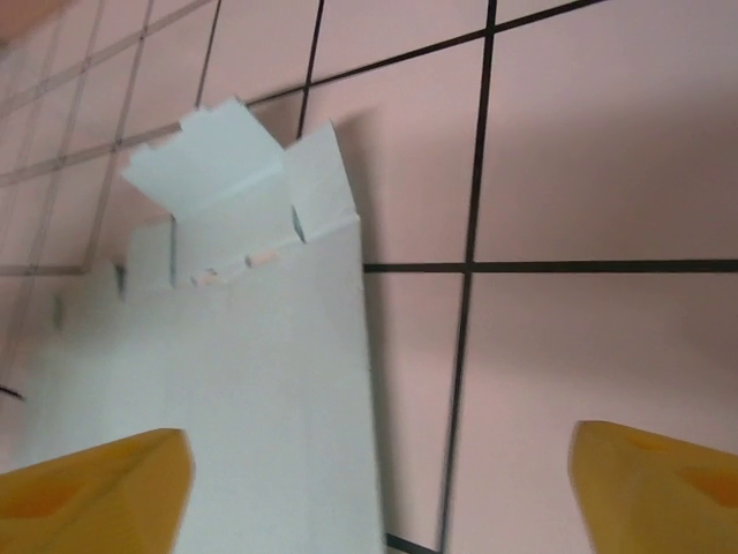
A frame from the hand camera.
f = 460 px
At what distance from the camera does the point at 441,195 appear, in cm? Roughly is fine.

Roughly 18 centimeters.

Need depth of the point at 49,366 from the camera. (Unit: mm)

334 millimeters, roughly.

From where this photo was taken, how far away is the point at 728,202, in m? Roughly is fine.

0.13 meters.

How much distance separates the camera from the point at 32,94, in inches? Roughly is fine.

Somewhere near 19 inches.

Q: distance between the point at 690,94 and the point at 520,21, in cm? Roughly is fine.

approx 7 centimeters

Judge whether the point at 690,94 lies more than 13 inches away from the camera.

no

